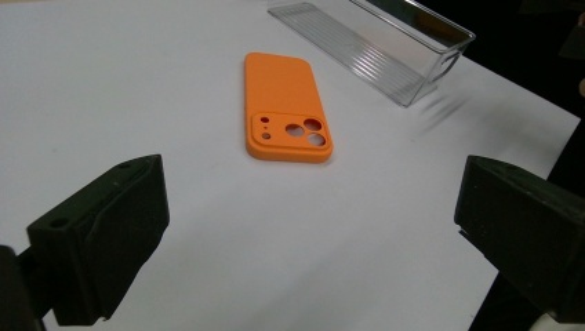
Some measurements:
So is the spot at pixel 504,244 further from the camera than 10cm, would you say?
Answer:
Nope.
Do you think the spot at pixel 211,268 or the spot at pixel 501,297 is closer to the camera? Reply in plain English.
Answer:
The spot at pixel 211,268, it seems.
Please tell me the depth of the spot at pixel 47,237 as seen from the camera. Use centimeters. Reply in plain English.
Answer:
Maybe 4.9cm.
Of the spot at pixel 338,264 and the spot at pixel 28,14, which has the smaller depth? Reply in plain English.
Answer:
The closer one is the spot at pixel 338,264.
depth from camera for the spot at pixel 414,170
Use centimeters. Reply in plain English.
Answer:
Around 28.2cm.
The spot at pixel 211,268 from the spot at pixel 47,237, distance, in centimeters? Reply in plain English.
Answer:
They're about 14.3cm apart.
